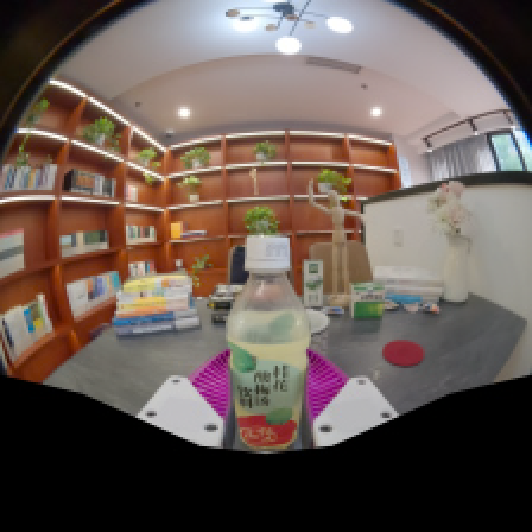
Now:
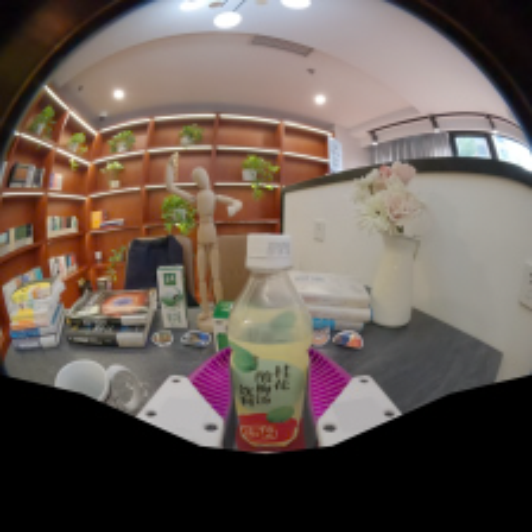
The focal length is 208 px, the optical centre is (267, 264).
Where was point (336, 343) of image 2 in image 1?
[424, 310]
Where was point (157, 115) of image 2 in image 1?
[228, 132]
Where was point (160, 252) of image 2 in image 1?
hidden
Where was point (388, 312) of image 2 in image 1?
[452, 291]
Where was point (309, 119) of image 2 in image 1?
[370, 131]
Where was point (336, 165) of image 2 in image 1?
[406, 179]
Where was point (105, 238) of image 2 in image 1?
[186, 247]
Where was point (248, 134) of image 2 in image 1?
[317, 148]
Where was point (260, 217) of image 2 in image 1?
hidden
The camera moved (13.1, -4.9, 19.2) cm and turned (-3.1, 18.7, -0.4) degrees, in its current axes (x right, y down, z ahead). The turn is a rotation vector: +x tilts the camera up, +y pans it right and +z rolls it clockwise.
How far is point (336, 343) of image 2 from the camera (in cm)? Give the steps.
Same point in image 1: (424, 310)
Lens distortion: too large to triangulate
Depth ≈ 35.8 cm
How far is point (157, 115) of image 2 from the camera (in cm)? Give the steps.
Same point in image 1: (228, 132)
Lens distortion: too large to triangulate
Depth ≈ 169.7 cm
